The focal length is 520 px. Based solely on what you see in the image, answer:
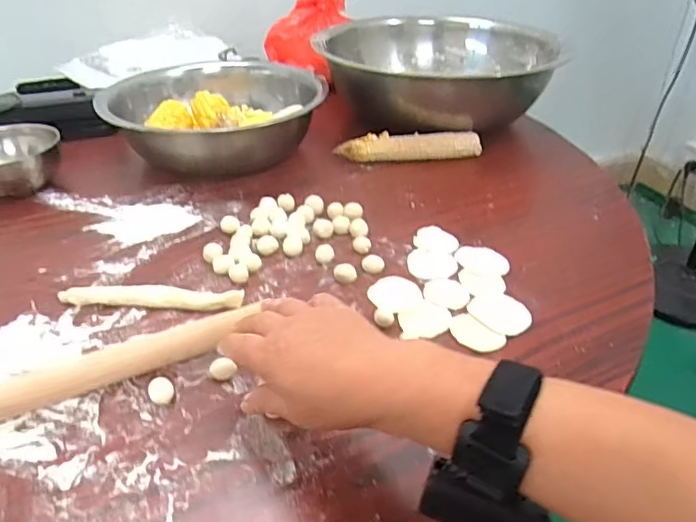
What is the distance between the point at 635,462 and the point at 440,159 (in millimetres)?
638

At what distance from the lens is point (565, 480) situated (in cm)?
24.3

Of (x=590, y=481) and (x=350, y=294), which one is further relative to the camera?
(x=350, y=294)

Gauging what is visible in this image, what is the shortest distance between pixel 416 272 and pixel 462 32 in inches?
25.00

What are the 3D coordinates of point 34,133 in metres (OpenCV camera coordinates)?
(-0.435, -0.177, 0.728)

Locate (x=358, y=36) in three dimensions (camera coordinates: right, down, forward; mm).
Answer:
(20, -429, 998)

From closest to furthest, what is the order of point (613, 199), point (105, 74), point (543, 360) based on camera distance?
1. point (543, 360)
2. point (613, 199)
3. point (105, 74)

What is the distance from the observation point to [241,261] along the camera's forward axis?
0.561 meters

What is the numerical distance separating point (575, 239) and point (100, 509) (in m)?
0.556

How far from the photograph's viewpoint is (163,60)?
1168 millimetres

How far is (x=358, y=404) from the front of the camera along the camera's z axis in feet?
0.945

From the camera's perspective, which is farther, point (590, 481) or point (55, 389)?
point (55, 389)

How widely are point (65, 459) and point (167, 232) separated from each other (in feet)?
1.015

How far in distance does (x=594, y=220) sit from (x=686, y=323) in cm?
139.8

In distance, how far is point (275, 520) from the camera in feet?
1.113

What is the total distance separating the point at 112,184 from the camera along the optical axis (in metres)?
0.807

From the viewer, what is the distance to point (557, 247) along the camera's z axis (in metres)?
0.616

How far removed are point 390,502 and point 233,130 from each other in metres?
0.545

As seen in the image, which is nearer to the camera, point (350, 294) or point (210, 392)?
point (210, 392)

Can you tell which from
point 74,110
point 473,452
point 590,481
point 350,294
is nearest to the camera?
point 590,481

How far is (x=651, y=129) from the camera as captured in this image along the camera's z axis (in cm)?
239.3

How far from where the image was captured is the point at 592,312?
1.656ft

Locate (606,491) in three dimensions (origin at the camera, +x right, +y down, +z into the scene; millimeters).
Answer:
(116, 103, 233)
